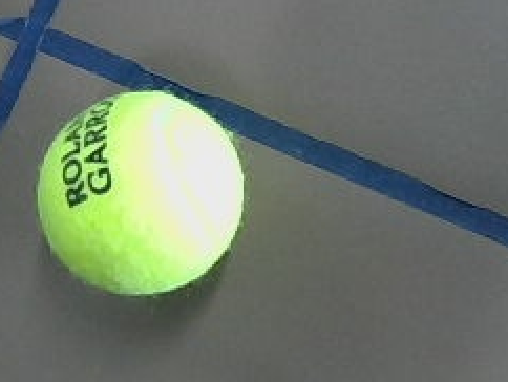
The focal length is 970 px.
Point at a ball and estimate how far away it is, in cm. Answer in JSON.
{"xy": [141, 173], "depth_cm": 29.9}
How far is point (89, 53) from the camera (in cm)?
37.2
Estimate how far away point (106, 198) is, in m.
0.299
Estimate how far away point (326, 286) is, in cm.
35.5
